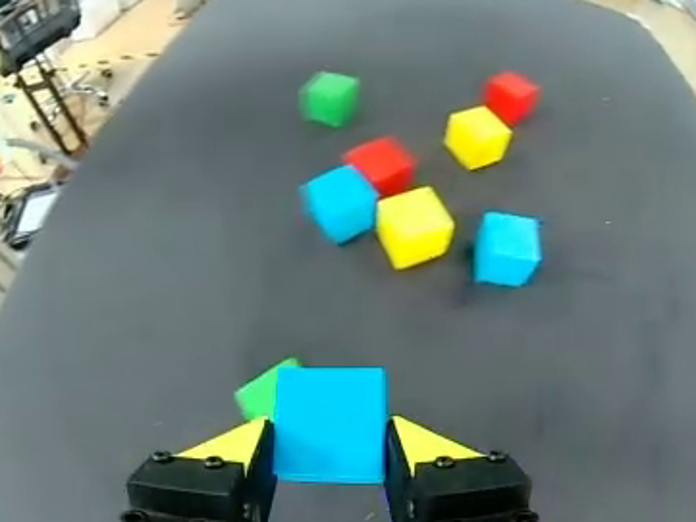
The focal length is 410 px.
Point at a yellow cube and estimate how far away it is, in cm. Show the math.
Location: (415, 226)
Edge pixels: (404, 194), (426, 261)
Apparent span = √((426 − 404)² + (261 − 194)²) = 71 px
Real span ≈ 4.1 cm
Depth = focal length × real span ÷ apparent span = 410 × 4.1 ÷ 71 = 23.7 cm
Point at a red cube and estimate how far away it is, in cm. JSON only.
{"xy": [380, 158], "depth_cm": 24.2}
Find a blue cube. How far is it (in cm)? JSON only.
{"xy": [328, 418], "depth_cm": 10.2}
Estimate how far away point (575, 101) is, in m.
0.320
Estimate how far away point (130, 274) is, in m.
0.241
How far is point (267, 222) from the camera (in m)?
0.257
